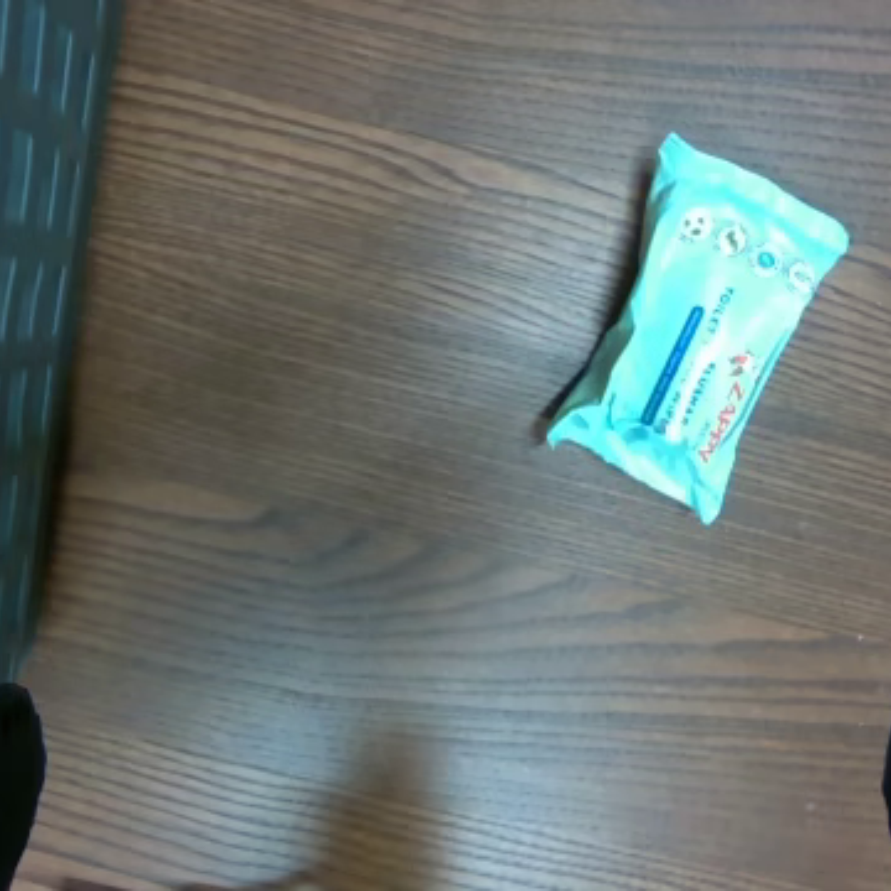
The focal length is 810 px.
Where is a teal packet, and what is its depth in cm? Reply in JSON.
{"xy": [741, 248], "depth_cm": 30.2}
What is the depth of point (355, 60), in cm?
31.9
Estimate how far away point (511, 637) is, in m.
0.356
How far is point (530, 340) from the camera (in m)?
0.336
